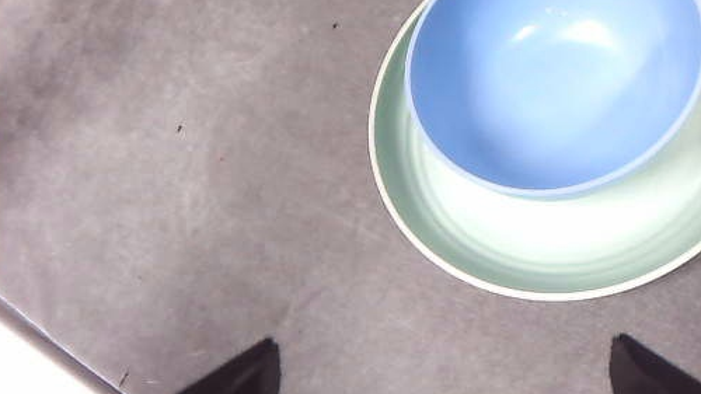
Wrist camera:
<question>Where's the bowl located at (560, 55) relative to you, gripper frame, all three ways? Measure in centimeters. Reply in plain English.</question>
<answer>6.4 centimetres right, 2.3 centimetres up and 25.4 centimetres forward.</answer>
